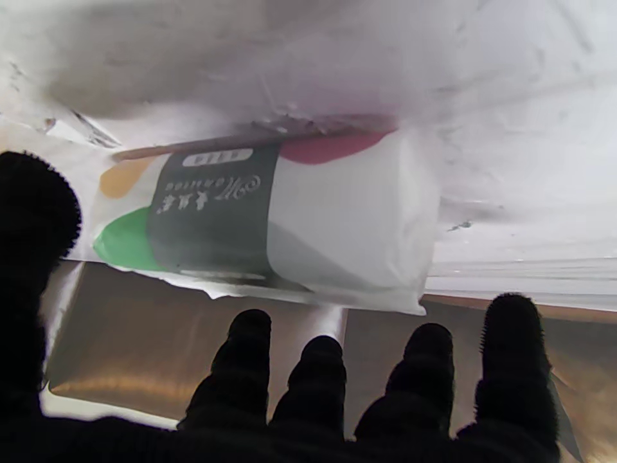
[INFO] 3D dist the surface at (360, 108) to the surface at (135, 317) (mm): 476
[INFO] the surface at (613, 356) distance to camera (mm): 408
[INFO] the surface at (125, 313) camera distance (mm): 470
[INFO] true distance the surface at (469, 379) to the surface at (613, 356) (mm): 164
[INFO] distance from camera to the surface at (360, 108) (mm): 89
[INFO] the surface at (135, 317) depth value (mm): 467
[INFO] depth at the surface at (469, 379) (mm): 411
